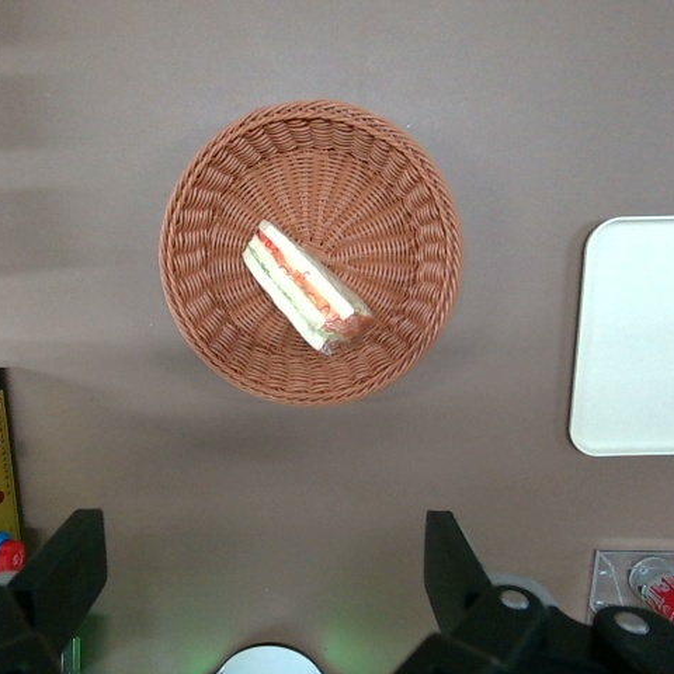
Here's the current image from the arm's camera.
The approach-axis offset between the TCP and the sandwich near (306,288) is 33 cm.
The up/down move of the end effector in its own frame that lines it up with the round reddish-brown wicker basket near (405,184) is 14 cm up.
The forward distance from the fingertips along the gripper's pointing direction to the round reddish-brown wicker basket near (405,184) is 40 cm.
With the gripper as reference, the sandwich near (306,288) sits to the right.
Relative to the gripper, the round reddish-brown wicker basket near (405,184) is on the right.
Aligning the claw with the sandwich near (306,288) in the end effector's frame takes 1 cm right and 5 cm up.
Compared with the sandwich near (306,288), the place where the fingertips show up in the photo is lower.
